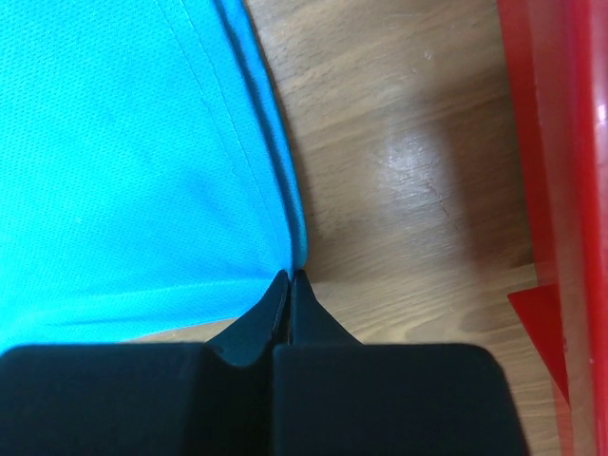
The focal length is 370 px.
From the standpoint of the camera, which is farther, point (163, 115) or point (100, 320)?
point (100, 320)

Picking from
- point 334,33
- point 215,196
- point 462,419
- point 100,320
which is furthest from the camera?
point 100,320

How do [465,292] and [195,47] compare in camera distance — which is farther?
[465,292]

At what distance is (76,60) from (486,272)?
0.535ft

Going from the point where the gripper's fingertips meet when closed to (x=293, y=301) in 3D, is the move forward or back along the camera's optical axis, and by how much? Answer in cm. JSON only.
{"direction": "back", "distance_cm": 3.9}

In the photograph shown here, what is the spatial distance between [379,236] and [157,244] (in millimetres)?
88

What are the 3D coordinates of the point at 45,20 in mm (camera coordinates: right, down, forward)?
(-81, -65, 114)

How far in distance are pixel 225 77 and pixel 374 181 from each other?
6.0 cm

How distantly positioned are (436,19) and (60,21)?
0.114 m

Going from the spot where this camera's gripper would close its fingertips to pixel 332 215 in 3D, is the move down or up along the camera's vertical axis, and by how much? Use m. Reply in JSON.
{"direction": "up", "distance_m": 0.025}

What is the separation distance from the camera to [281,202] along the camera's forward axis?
0.440 feet

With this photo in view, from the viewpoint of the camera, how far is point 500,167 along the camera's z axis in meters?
0.125

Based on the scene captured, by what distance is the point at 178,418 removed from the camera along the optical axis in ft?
0.103

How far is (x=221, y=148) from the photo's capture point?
128mm

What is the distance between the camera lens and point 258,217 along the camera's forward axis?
0.457 feet

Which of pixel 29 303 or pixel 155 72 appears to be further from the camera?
pixel 29 303

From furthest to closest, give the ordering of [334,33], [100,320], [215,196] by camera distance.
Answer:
[100,320], [215,196], [334,33]

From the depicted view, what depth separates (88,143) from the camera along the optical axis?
131 mm

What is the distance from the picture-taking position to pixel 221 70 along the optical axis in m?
0.116

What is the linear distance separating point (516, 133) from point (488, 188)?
0.065 ft

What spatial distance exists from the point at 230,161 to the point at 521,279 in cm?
12.0

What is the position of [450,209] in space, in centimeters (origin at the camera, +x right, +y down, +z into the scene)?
(5.2, -0.7, 13.4)

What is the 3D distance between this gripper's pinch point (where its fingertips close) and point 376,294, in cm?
3.6

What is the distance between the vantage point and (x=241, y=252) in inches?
5.76

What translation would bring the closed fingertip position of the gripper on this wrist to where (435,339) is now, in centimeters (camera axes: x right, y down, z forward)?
(6.3, 2.8, 1.4)

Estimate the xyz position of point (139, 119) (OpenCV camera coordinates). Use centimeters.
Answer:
(-5.7, -3.8, 12.6)

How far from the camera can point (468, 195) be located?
131 mm
